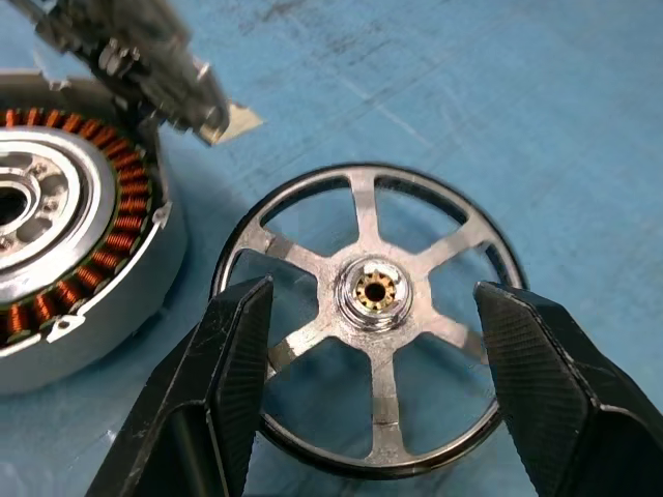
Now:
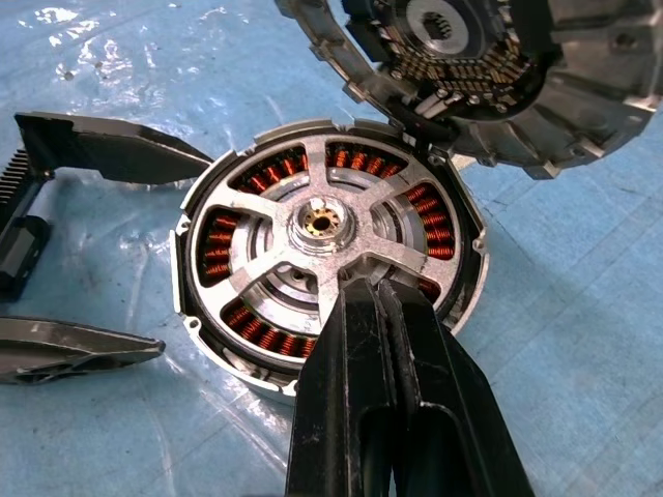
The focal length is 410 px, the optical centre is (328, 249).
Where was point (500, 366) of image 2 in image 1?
hidden
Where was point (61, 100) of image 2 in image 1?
out of view
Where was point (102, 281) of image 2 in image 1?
out of view
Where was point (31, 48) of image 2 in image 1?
out of view
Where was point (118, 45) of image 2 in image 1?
out of view
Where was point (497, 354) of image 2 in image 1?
hidden
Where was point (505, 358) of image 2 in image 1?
hidden
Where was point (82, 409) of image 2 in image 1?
out of view
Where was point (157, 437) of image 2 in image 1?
out of view
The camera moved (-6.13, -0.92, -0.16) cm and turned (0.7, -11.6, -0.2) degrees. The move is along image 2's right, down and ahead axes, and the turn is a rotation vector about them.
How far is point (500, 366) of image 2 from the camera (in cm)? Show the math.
In image 1: hidden, so can't triangulate
Estimated depth ≈ 13.4 cm
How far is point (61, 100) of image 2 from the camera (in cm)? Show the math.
In image 1: out of view, so can't triangulate
Estimated depth ≈ 23.0 cm
